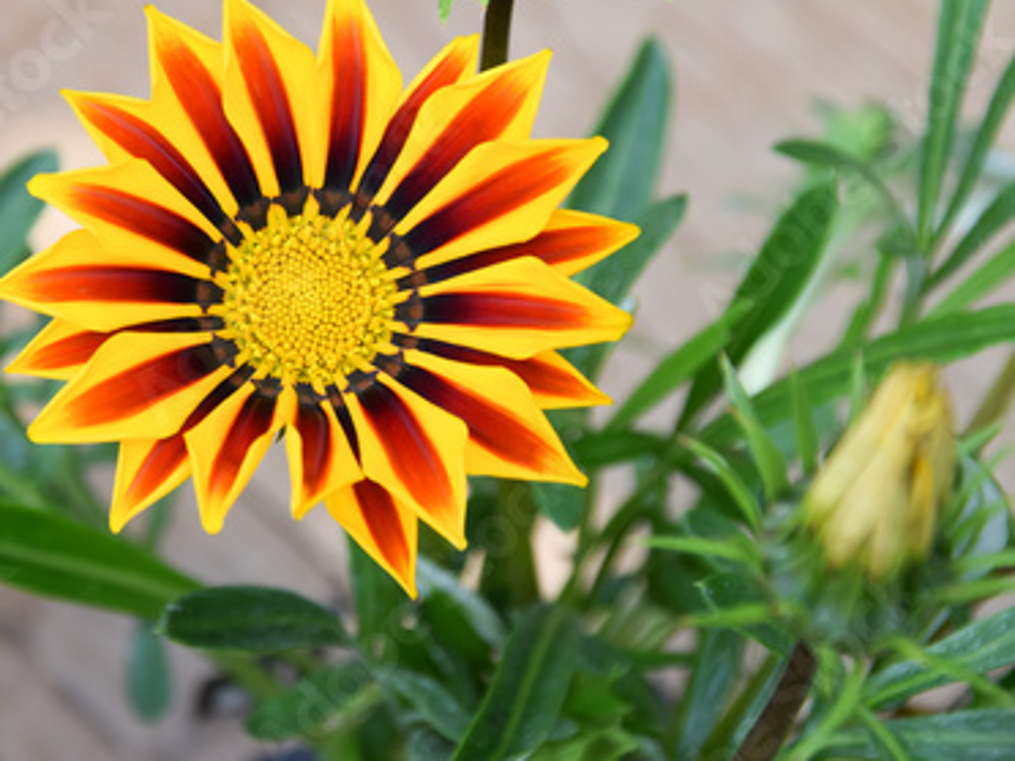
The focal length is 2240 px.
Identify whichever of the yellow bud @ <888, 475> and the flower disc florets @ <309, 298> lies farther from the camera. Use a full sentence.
Depth comparison of the yellow bud @ <888, 475> and the flower disc florets @ <309, 298>: the farther is the flower disc florets.
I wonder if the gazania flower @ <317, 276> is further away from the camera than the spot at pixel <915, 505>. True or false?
true
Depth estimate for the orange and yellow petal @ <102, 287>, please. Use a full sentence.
From where the picture was taken, the orange and yellow petal @ <102, 287> is about 25.0 centimeters away.
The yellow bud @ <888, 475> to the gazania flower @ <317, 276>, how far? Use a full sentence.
A string stretched from the yellow bud @ <888, 475> to the gazania flower @ <317, 276> would measure 7.8 centimeters.
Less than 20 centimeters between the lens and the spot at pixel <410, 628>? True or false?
false
